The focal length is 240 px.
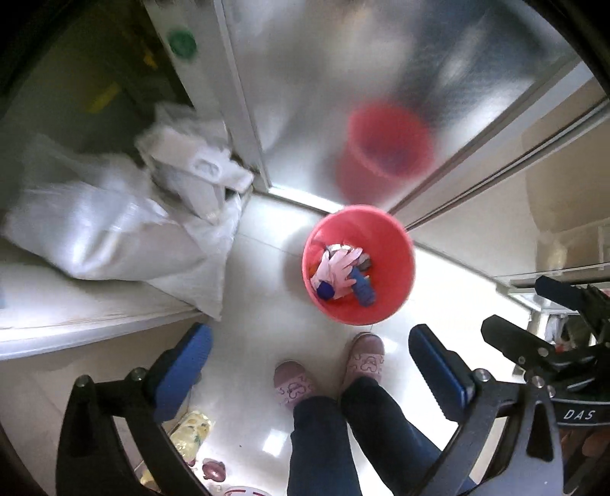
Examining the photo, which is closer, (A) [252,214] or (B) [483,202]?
(B) [483,202]

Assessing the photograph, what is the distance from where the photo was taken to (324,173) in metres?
0.427

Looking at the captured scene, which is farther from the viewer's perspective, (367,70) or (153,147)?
(153,147)

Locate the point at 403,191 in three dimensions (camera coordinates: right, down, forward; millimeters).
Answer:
(171, -116, 380)

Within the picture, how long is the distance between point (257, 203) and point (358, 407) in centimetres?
58.6

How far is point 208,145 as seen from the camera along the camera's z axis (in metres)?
0.358

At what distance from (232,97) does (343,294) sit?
1.542 feet

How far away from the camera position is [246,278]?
598 mm

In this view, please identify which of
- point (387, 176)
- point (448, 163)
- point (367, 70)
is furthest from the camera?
point (387, 176)

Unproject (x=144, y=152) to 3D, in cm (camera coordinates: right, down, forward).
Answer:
(-27.5, -17.5, 29.0)

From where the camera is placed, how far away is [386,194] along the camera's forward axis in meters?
0.417

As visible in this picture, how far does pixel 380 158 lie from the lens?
1.035 ft

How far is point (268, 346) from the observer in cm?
58.5

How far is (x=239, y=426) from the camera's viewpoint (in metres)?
0.557

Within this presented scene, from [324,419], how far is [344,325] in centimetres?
25.7

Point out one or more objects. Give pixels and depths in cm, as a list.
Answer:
- red bucket [389,274]: 49.2 cm
- metal door [343,77]: 18.5 cm
- blue ball [326,292]: 54.7 cm
- pale tiled floor [259,290]: 59.7 cm
- pink glove [337,264]: 55.3 cm

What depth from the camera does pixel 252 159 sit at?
0.433 m

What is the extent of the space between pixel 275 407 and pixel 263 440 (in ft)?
0.486
